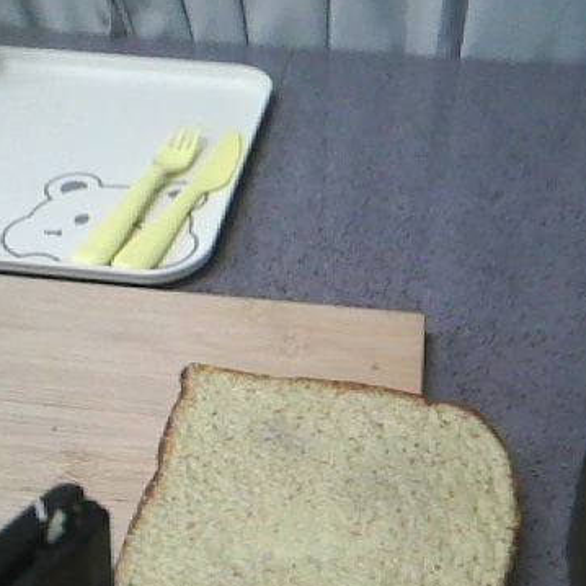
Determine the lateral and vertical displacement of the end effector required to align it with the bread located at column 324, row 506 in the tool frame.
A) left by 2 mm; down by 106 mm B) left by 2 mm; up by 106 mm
A) left by 2 mm; down by 106 mm
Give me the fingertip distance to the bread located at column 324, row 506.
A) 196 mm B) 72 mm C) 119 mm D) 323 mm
A) 196 mm
